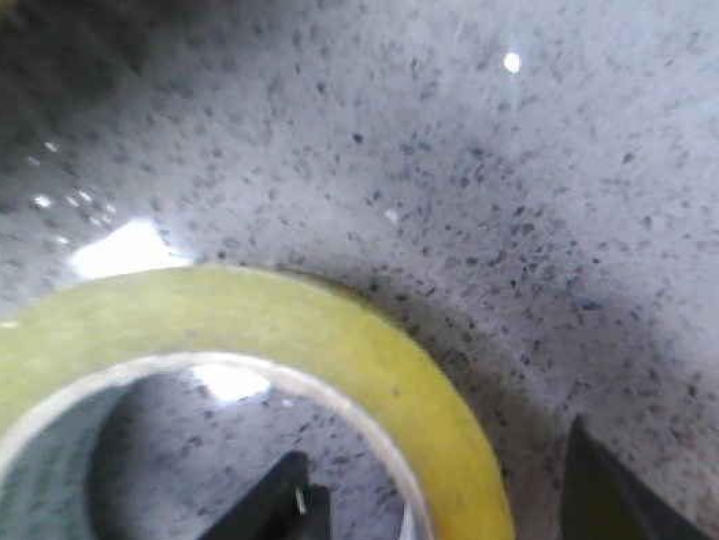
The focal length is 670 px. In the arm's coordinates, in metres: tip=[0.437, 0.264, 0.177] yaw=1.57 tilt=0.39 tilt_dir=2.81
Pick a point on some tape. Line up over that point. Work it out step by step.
Tape: at (88, 339)
Going straight down, the gripper lands at: (444, 493)
Offset right in the picture: about -0.058 m
Offset up in the picture: about 0.029 m
Picture right, in the arm's axes = (cos(yaw), sin(yaw)) = (cos(1.57), sin(1.57)) = (0.001, 1.000)
Picture up, in the arm's axes = (-sin(yaw), cos(yaw)) = (-1.000, 0.001)
Move = offset right * picture right + offset up * picture up = -0.058 * (0.001, 1.000) + 0.029 * (-1.000, 0.001) = (-0.029, -0.058) m
Goal = tip + move = (0.437, 0.264) + (-0.029, -0.058) = (0.408, 0.206) m
Length of the move = sqrt((-0.029)^2 + (-0.058)^2) = 0.065 m
Lined up before moving (within 0.02 m)? 0.065 >= 0.02, so no
